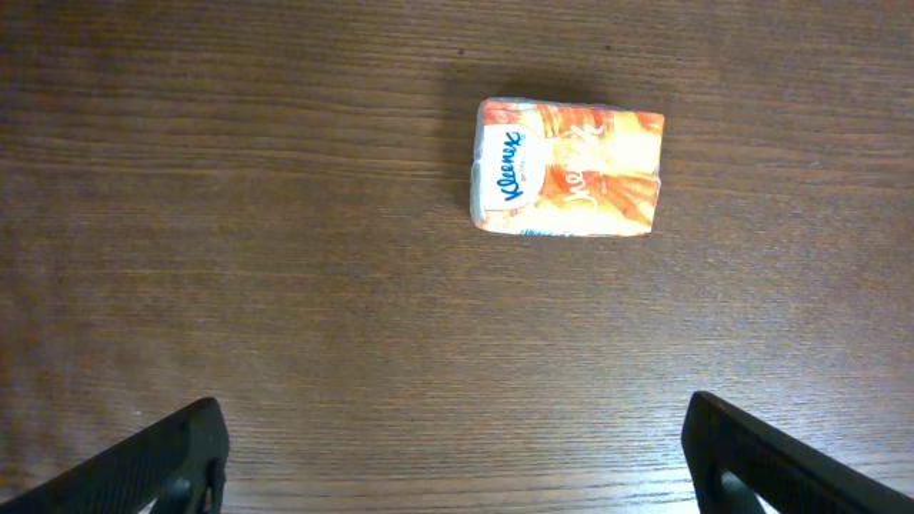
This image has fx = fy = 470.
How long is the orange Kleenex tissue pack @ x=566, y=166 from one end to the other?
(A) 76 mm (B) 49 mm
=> A
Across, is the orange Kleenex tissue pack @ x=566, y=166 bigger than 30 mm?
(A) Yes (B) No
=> A
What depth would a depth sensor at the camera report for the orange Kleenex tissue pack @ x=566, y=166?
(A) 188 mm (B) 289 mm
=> A
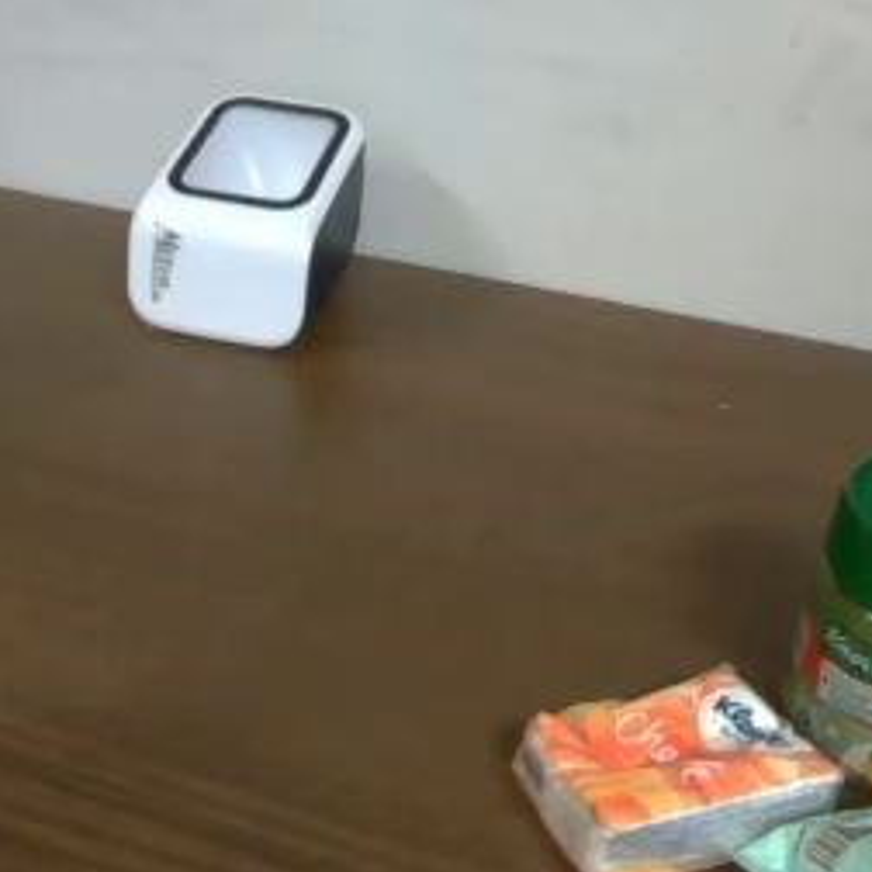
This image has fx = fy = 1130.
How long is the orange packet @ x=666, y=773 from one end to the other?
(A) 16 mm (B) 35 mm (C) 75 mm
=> C
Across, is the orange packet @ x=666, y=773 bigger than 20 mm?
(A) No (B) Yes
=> B
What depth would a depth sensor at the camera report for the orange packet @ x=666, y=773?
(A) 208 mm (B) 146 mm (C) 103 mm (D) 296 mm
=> D
